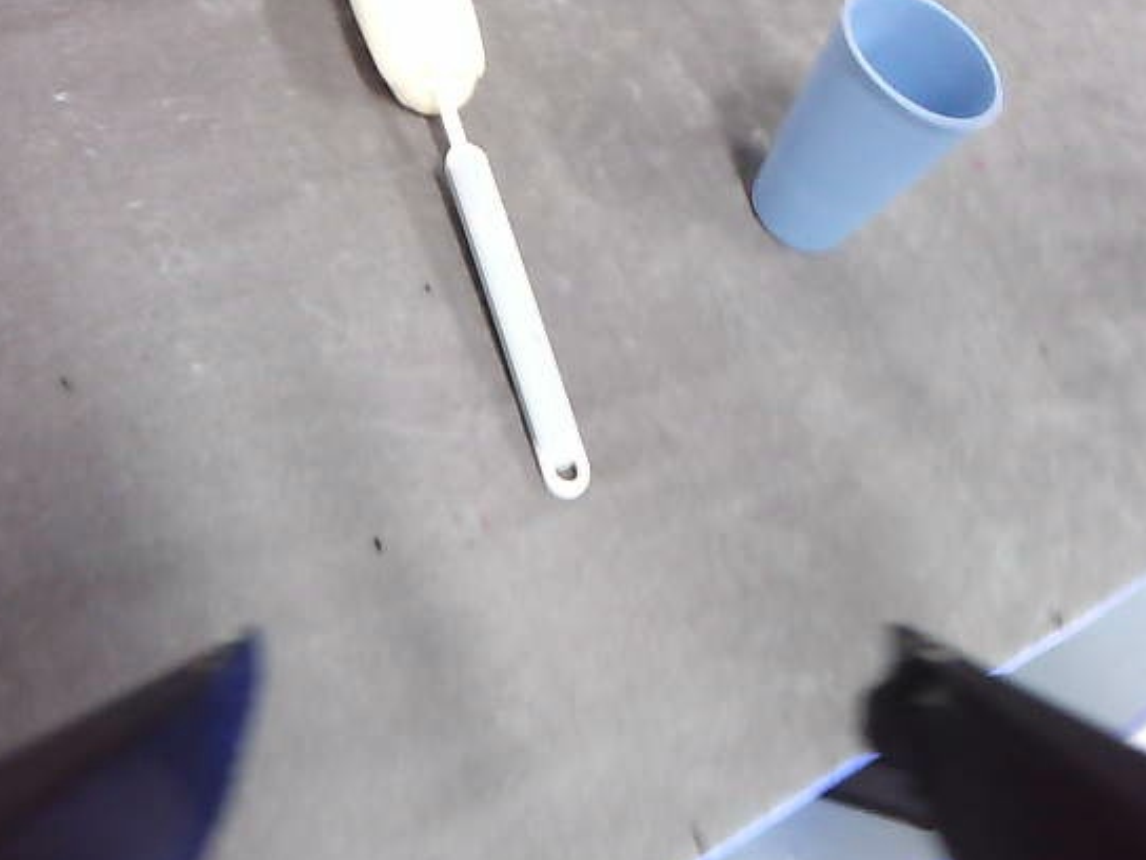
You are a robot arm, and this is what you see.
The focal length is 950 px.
Q1. Reading the image from its right edge, does the cup come later than the handle?
A1. no

Q2. With a dark bar growing down from the image's top, would the handle stay uncovered longer than the cup?
A2. yes

Q3. Scanning the photo bottom row first and moving up, which gets encountered later, the cup or the handle?
A3. the cup

Q4. Coming at the handle from the side opposite the cup: is that the left or right in the camera image?
A4. left

